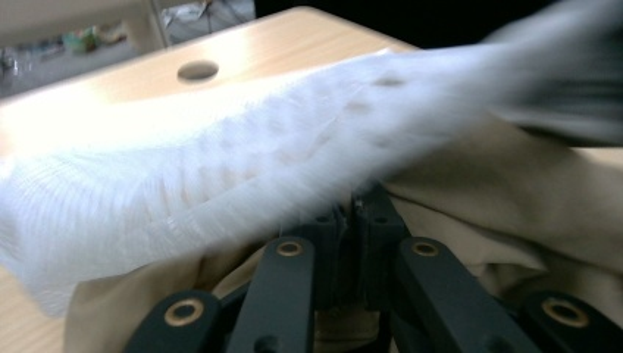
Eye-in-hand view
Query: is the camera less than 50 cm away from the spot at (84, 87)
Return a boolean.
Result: True
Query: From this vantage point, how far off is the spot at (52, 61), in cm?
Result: 165.6 cm.
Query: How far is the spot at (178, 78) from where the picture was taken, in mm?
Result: 372 mm.
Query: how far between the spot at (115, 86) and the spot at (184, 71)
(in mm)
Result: I get 78 mm.
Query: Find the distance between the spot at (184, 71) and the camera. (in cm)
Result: That's 38.4 cm.
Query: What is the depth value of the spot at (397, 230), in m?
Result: Its depth is about 0.078 m.
